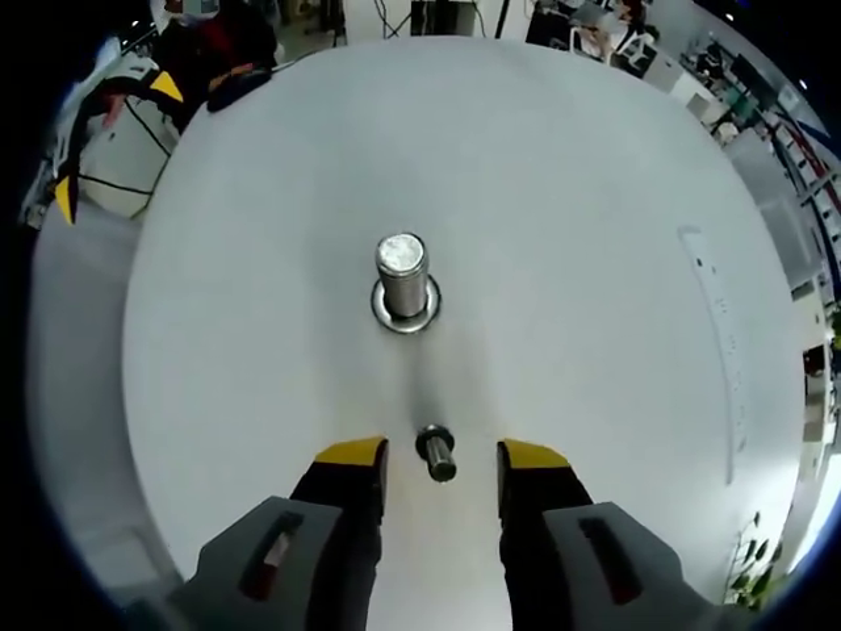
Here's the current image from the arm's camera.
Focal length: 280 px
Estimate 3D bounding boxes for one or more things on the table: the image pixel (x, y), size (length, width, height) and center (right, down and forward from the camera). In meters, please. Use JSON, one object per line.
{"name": "silver metal bolt", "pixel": [401, 259], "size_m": [0.019, 0.017, 0.066], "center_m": [-0.007, -0.010, 0.126]}

